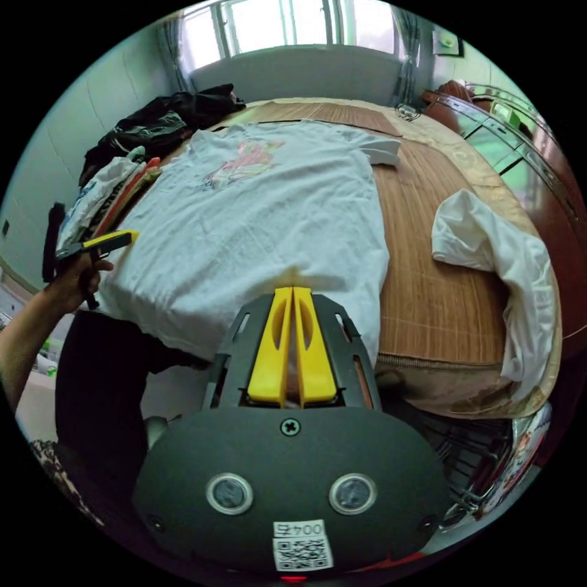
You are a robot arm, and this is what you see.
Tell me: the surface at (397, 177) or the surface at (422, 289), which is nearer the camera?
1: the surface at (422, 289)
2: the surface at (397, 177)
1

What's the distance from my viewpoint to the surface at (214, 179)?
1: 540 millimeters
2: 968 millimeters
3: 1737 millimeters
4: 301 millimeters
4

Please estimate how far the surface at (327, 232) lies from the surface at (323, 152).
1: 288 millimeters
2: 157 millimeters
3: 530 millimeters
1

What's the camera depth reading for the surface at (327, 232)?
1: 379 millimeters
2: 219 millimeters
2

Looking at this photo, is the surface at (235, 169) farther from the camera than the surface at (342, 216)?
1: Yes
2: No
1

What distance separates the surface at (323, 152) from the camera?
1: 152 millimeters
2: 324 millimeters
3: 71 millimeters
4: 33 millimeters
2

